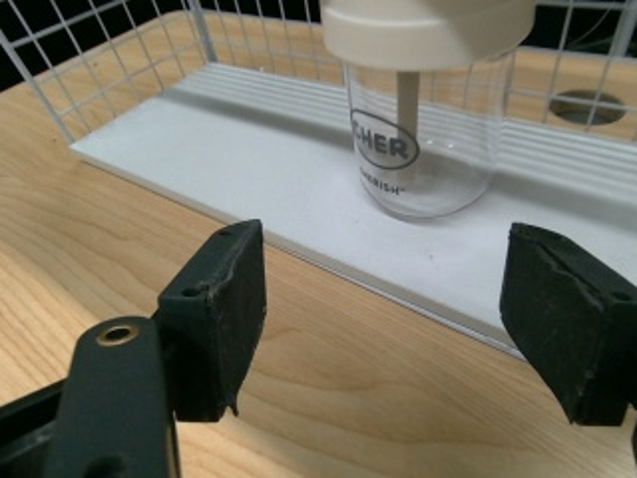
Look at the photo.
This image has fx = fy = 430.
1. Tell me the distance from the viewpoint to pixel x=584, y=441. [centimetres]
15.0 cm
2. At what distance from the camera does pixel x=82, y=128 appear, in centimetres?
39.9 cm
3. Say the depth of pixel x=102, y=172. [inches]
13.4 in
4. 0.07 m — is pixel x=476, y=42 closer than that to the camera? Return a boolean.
false
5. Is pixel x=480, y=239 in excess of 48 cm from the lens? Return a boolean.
false
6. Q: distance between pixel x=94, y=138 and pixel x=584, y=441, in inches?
14.5 in
